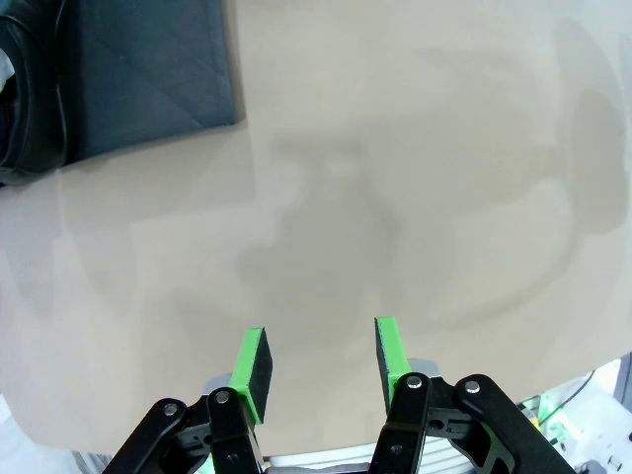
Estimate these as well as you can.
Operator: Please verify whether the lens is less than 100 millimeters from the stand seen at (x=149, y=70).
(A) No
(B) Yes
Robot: (A)
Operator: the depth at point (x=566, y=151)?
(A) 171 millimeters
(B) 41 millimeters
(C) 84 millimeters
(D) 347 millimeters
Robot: (D)
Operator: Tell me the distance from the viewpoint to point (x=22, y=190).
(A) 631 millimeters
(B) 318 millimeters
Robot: (B)
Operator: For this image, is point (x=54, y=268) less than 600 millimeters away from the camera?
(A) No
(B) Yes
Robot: (B)
